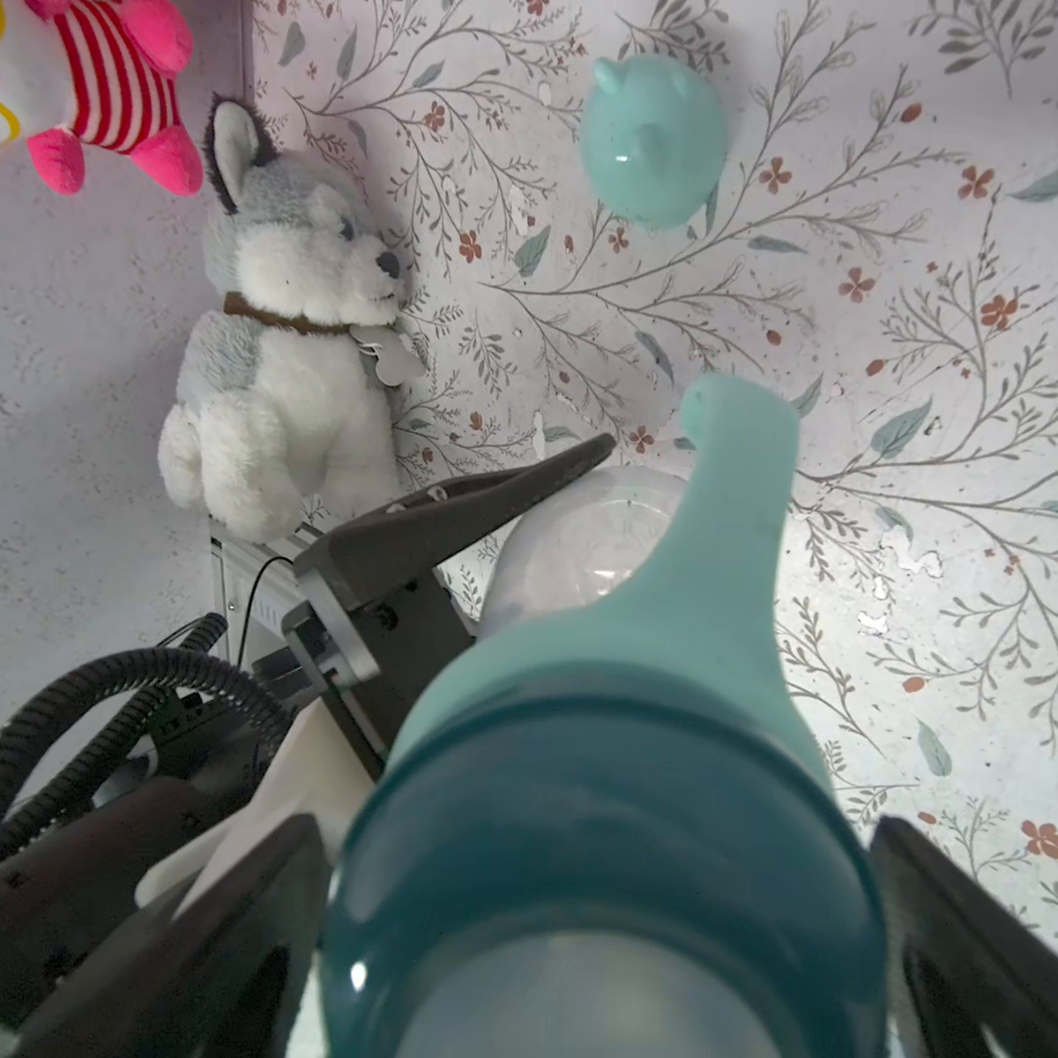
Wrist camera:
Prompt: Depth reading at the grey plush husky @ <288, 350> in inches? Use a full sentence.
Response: The grey plush husky @ <288, 350> lies at roughly 14.6 inches from the camera.

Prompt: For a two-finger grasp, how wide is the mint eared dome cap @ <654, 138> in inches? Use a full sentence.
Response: The estimated width of the mint eared dome cap @ <654, 138> is 2.8 inches.

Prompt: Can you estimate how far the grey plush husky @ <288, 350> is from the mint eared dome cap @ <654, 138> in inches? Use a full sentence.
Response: Taking depth into account, the mint eared dome cap @ <654, 138> and the grey plush husky @ <288, 350> are 9.9 inches apart.

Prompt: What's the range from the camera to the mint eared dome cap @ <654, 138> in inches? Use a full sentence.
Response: Looking through the camera, the mint eared dome cap @ <654, 138> is about 10.3 inches away.

